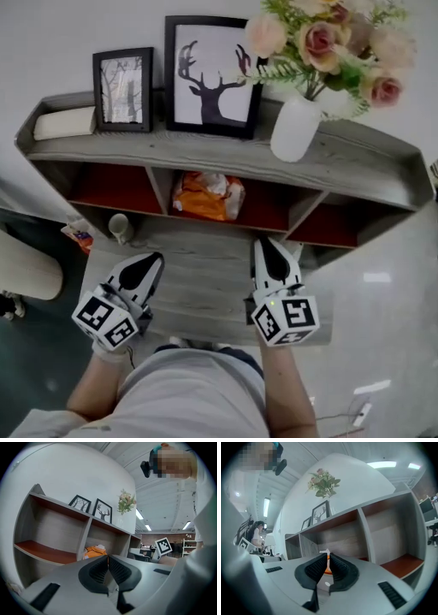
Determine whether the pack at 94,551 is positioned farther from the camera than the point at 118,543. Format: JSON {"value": false}
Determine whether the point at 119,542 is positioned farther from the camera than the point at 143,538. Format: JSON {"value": false}
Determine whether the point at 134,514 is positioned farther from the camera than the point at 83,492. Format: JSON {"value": true}
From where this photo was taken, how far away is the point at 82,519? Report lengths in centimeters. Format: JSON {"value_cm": 25.9}
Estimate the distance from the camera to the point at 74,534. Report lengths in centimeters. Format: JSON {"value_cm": 27.1}
